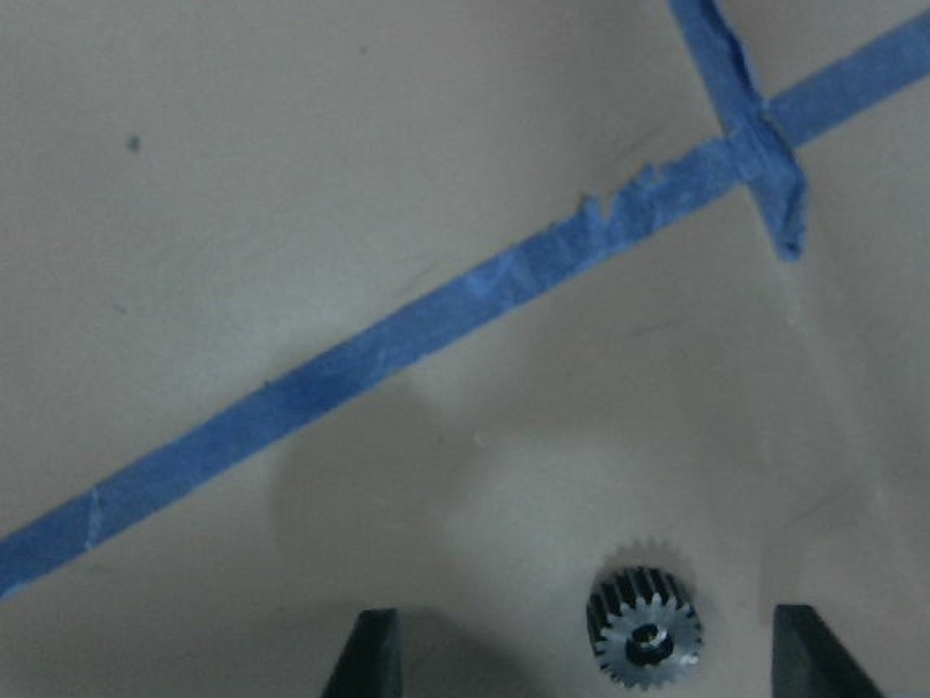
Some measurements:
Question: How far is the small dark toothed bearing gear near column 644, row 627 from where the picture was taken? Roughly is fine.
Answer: In camera coordinates, the small dark toothed bearing gear near column 644, row 627 has a depth of 6 inches.

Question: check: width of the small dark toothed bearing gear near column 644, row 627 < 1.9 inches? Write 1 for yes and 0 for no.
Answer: 1

